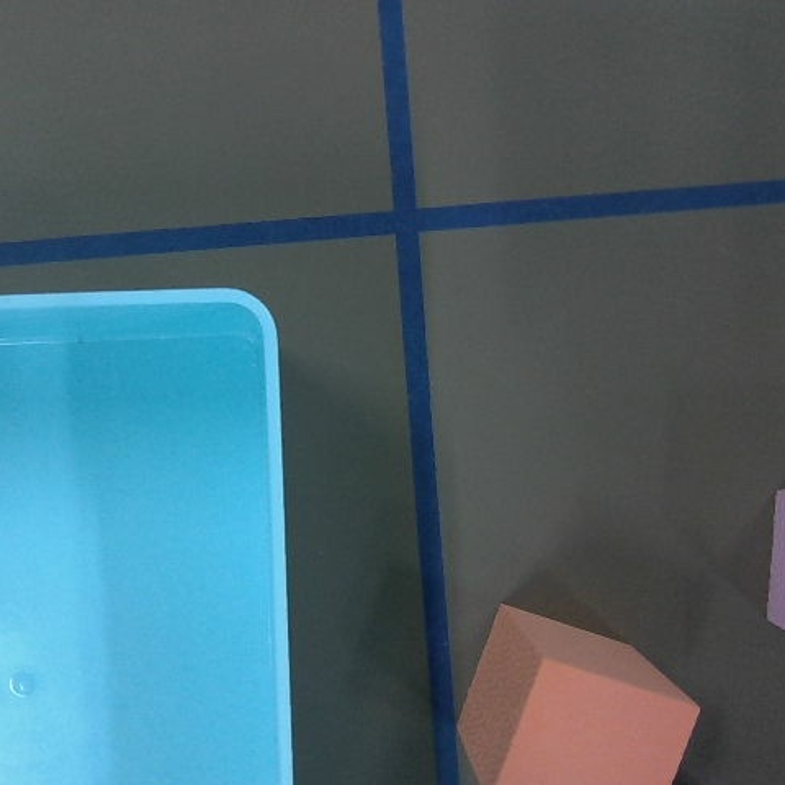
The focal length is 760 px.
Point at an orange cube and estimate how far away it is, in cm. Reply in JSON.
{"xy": [573, 708], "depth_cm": 26.7}
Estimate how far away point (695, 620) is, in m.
0.340
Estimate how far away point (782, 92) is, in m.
0.327
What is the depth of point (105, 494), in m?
0.328
